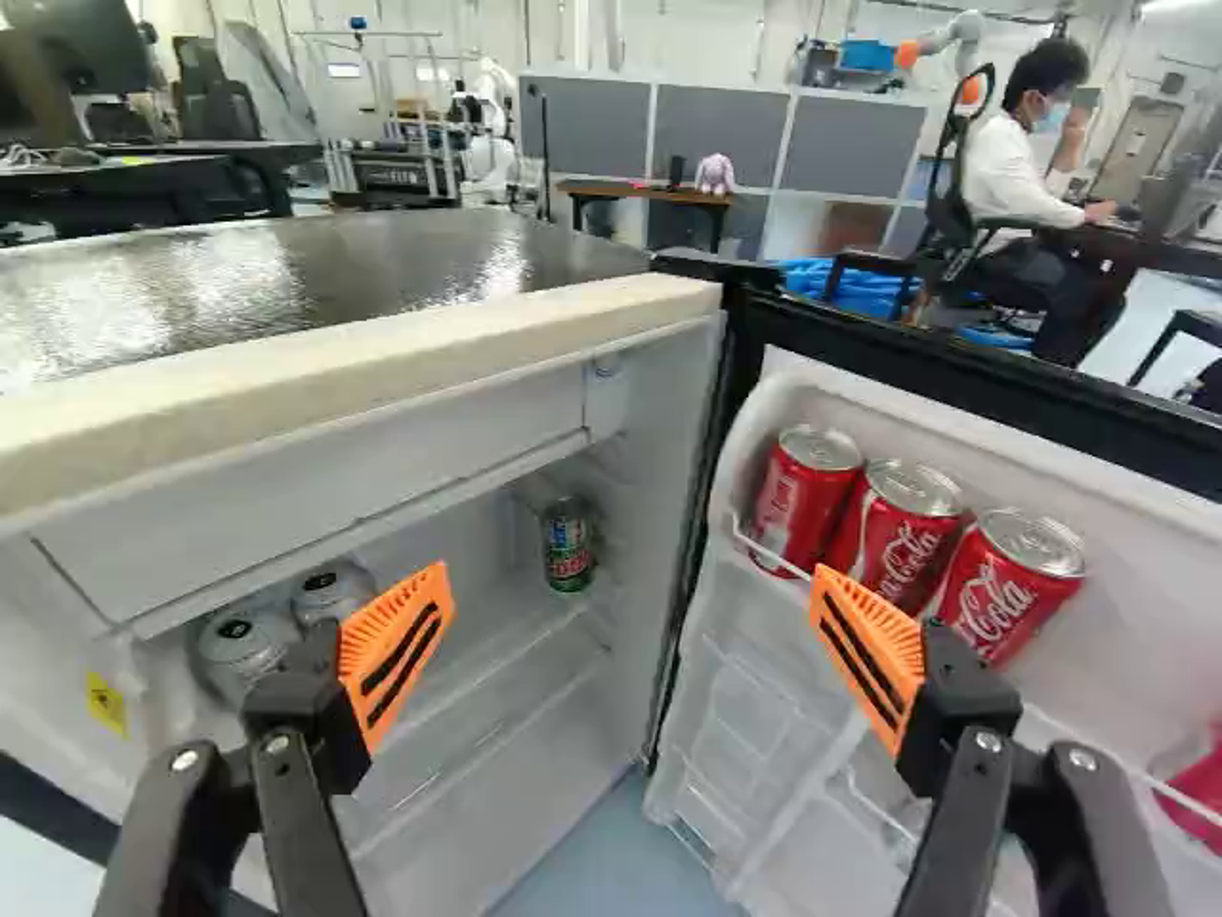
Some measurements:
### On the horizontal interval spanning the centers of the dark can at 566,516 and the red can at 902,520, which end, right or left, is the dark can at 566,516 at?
left

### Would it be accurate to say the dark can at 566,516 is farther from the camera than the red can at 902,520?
yes

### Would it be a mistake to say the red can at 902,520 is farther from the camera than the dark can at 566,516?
yes

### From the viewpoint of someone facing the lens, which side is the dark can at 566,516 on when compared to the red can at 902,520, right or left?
right

